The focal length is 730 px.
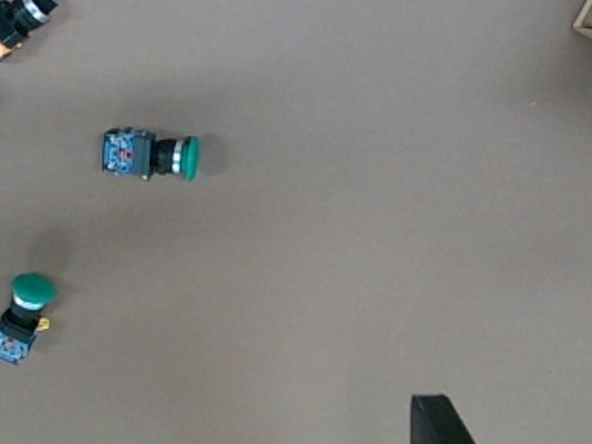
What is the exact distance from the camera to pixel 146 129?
2.035 ft

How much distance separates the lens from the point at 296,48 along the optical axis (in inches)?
23.79

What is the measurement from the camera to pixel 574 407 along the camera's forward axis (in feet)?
2.415

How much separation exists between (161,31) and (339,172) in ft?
0.641

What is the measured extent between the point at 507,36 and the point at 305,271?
268 mm

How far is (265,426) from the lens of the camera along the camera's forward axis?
727 mm

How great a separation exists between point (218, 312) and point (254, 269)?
0.178ft

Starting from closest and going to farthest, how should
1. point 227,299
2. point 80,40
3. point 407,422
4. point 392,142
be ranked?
point 80,40, point 392,142, point 227,299, point 407,422

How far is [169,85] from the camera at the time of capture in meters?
0.609

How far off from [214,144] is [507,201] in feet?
0.863

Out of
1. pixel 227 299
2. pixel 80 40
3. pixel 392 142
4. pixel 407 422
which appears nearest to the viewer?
pixel 80 40

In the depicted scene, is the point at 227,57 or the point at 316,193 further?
the point at 316,193

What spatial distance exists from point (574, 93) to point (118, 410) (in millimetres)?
507

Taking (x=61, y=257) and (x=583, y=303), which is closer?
(x=61, y=257)

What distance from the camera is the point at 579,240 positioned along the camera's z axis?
2.224 ft

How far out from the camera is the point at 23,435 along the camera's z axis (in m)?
0.718

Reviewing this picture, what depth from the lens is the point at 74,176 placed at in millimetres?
631

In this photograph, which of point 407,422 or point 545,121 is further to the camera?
point 407,422

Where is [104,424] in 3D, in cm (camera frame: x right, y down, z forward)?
(-18.5, 19.4, 71.7)

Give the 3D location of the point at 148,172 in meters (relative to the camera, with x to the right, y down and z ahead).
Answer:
(-0.124, -0.042, 0.604)

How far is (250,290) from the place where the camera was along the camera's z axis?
2.221 feet

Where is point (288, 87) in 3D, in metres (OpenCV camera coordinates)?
(-0.007, -0.115, 0.616)

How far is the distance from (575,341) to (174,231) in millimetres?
385
